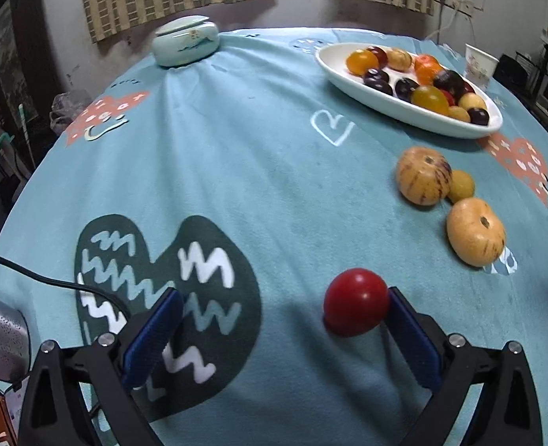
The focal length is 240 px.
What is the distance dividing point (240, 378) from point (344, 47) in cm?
40.2

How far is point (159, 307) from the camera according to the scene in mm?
92

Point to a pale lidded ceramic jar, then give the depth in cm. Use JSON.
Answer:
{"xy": [184, 44], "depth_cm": 32.6}

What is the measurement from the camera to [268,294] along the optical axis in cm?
12.0

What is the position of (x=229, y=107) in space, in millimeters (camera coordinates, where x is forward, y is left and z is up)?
(230, 47, 120)

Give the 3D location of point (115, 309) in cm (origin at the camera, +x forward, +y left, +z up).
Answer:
(11.3, 9.3, -5.0)

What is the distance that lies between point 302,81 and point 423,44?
47.5 centimetres

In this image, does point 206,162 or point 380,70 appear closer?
point 206,162

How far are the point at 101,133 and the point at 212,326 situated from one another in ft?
0.891

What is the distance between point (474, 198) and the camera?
0.116m

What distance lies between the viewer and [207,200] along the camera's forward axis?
15.8 centimetres

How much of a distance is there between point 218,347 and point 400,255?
112 mm

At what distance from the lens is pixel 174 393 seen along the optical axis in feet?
0.293

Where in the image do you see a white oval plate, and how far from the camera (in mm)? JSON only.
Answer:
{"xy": [406, 108], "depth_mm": 166}

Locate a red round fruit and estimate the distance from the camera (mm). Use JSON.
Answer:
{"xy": [354, 300], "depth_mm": 89}

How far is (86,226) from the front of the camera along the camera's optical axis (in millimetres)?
145

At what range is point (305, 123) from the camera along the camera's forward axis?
205 millimetres

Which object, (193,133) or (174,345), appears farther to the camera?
(193,133)

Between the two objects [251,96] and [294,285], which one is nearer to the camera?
[294,285]

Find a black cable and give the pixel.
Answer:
[42, 279]

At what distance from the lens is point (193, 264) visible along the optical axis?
0.130 meters
